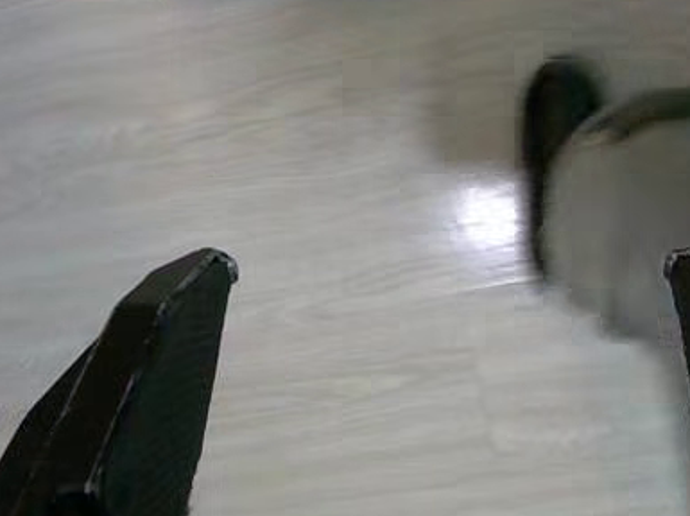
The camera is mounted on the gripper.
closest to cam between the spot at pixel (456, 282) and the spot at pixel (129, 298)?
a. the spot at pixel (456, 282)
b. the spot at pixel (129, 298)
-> b
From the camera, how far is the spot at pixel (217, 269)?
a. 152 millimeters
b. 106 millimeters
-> b
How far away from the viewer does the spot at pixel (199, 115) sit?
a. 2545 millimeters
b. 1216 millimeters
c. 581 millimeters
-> c
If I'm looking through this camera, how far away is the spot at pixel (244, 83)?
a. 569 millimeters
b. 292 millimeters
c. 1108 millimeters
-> a
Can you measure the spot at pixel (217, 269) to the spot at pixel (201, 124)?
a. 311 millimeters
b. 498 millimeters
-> b
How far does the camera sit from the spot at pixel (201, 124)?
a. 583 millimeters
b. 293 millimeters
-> a
